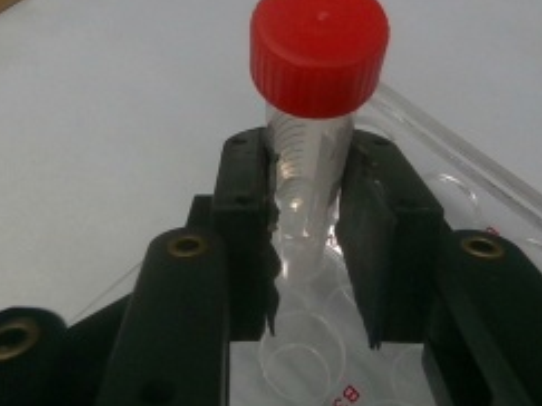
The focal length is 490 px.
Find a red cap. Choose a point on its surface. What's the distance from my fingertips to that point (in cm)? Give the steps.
Where the fingertips would meet: pixel (296, 172), depth ≈ 11.2 cm
Red cap: pixel (320, 18), depth ≈ 5.8 cm
Ahead = object depth − fingertip depth = 5.8 − 11.2 = -5.4 cm
Right of the fingertips ≈ -0.1 cm
Down from the fingertips ≈ -2.1 cm
Total distance = √(ahead² + right² + down²) = √((-5.4)² + (-0.1)² + (-2.1)²) = 5.8 cm
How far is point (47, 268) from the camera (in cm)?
18.3
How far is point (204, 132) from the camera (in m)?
0.214
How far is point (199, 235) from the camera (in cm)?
7.2
